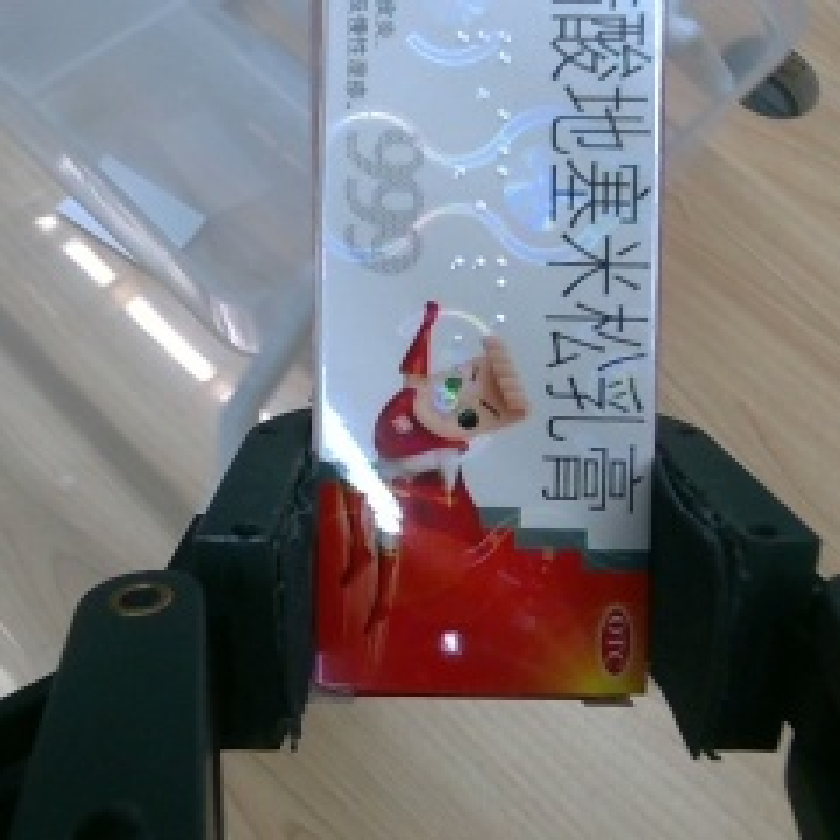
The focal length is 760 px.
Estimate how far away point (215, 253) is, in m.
0.30
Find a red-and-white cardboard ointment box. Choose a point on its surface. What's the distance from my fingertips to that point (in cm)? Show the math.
Where the fingertips would meet: pixel (461, 463), depth ≈ 11.2 cm
Red-and-white cardboard ointment box: pixel (488, 96), depth ≈ 8.9 cm
Forward = object depth − fingertip depth = 8.9 − 11.2 = -2.3 cm
Right of the fingertips ≈ 0.1 cm
Down from the fingertips ≈ -4.4 cm
Distance = √(forward² + right² + down²) = √((-2.3)² + 0.1² + (-4.4)²) = 5.0 cm
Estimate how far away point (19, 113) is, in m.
0.32
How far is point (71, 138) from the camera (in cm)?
31.9
